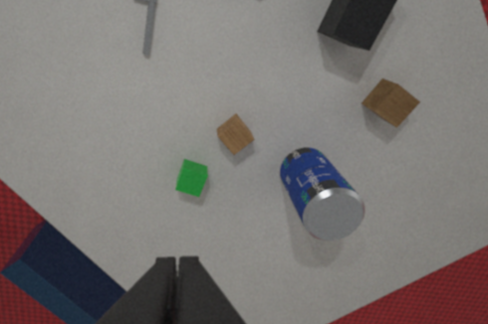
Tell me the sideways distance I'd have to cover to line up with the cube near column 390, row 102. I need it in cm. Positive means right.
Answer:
22.8
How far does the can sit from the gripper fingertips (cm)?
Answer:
25.3
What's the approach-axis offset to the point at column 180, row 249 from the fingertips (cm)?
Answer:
32.2
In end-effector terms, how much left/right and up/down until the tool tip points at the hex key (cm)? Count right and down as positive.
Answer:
[-4.5, -8.1]
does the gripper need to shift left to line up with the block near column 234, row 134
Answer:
No
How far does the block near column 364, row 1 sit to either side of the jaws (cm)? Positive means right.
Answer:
17.0
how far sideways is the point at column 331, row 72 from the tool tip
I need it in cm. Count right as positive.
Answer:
16.7
